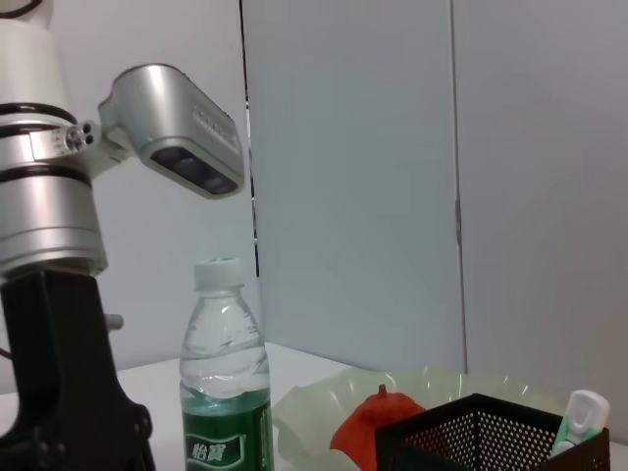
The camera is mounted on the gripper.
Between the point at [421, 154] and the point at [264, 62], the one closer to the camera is the point at [421, 154].
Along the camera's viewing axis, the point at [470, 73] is 60 centimeters out.
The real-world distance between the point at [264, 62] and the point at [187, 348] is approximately 60 centimeters.
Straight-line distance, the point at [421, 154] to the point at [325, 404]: 30 centimeters.
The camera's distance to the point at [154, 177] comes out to 86 centimeters.
